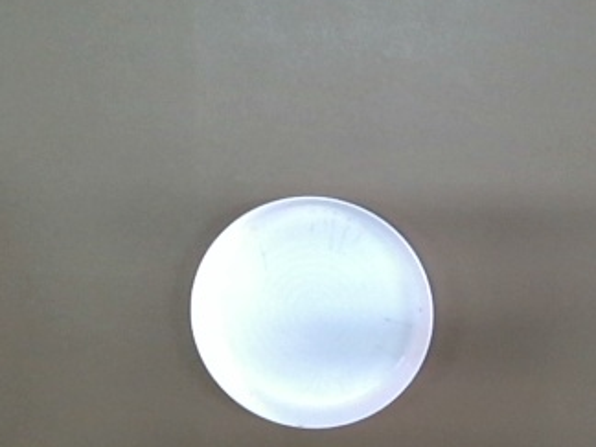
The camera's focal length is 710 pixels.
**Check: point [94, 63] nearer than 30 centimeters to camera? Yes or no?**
No

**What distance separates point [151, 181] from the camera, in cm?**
Approx. 56 centimeters

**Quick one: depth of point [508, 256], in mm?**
Approx. 535 millimeters

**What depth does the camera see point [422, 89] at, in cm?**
Approx. 52 centimeters

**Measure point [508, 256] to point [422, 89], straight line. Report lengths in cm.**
Approx. 14 centimeters

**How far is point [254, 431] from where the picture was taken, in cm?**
Approx. 58 centimeters

